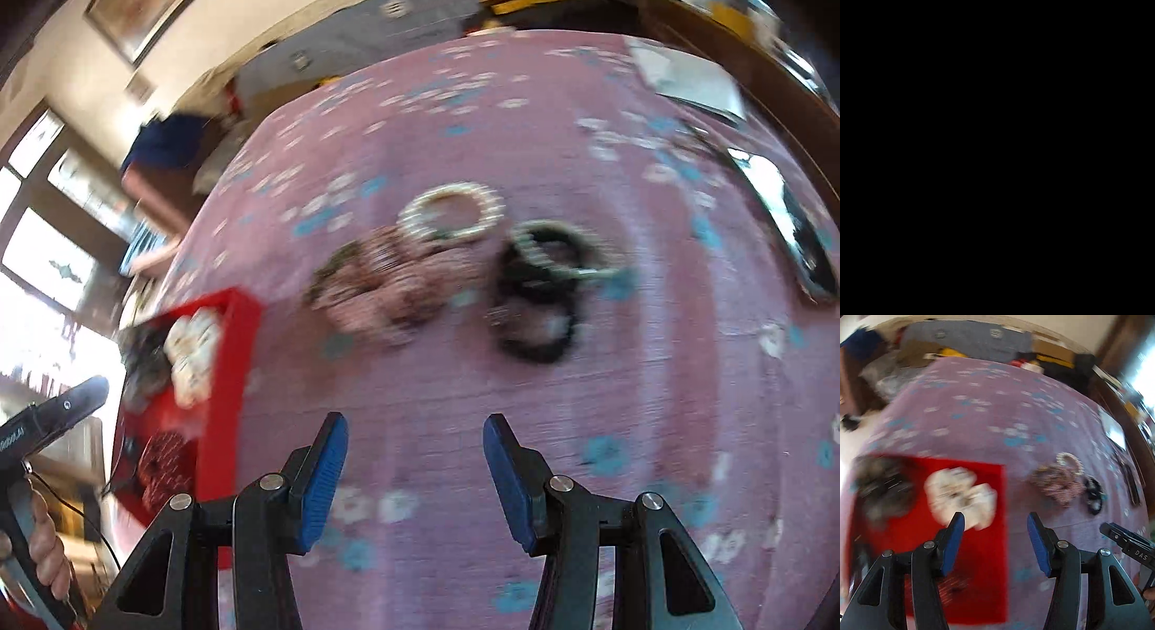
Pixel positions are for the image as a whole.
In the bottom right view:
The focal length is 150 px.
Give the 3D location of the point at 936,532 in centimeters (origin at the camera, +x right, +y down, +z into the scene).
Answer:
(-8.6, 8.4, 18.5)

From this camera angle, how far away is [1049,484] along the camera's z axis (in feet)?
0.809

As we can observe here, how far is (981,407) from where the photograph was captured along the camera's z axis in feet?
1.097

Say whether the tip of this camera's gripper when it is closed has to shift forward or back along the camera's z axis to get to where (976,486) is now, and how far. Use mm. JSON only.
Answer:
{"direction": "forward", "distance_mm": 79}

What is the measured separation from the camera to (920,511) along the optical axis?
192 mm

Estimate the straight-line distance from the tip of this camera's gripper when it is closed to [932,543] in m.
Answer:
0.067

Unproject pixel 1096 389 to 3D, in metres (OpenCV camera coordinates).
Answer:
(0.859, -0.731, 0.943)

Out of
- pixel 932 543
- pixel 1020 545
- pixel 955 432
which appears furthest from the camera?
pixel 955 432

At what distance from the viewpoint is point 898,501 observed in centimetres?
16.7

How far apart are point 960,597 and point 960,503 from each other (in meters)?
0.138

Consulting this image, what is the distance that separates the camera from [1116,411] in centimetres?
67.8

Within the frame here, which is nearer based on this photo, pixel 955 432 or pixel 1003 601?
pixel 1003 601

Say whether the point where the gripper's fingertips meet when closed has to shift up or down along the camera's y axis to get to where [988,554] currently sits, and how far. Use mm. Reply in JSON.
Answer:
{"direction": "down", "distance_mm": 78}

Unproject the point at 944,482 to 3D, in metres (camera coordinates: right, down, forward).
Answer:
(-0.071, 0.013, 0.190)

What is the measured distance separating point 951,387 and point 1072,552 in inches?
17.18

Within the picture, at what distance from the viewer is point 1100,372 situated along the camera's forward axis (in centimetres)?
81.2

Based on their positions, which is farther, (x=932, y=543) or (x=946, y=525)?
(x=946, y=525)

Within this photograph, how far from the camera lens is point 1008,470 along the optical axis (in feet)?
0.883

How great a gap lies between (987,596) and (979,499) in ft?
0.473

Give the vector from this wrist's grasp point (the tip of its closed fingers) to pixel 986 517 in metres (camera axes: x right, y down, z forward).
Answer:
(-0.013, 0.020, 0.059)

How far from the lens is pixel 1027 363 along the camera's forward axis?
0.901m

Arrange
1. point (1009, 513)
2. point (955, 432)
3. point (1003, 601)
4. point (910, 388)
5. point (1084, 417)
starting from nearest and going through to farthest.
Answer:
point (1003, 601)
point (1009, 513)
point (955, 432)
point (910, 388)
point (1084, 417)

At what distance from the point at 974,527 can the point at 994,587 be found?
0.315ft

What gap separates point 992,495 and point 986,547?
0.253 ft

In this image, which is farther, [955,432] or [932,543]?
[955,432]

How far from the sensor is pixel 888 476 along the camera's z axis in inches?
6.49

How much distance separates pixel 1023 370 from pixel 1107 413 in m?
0.469
